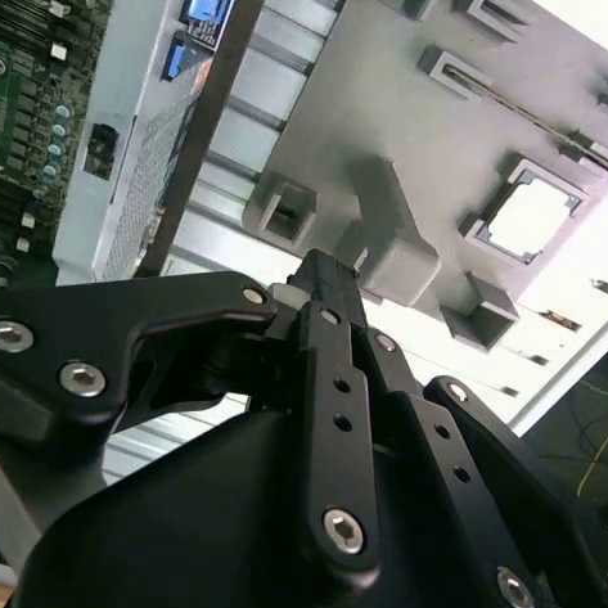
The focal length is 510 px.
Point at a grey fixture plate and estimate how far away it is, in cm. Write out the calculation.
Pixel: (366, 102)
Endpoints: (311, 77), (588, 213)
Size in the image = sqrt((588 - 311)^2 + (213 - 77)^2) = 309 px
Real size: about 21.3 cm
Distance = focal length * real size / size in the image = 510 * 21.3 / 309 = 35.2 cm
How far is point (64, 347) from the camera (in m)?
0.074
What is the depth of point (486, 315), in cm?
38.6
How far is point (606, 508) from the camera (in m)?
1.784
